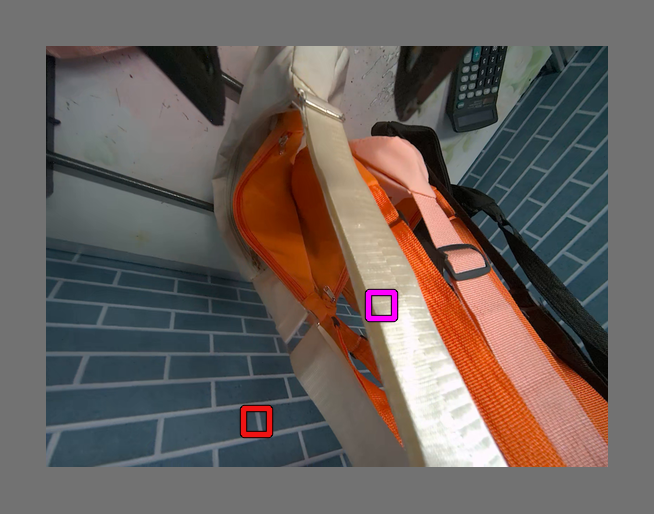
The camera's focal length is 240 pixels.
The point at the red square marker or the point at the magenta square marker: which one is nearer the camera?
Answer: point at the magenta square marker
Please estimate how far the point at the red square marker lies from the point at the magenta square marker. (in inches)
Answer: 13.8
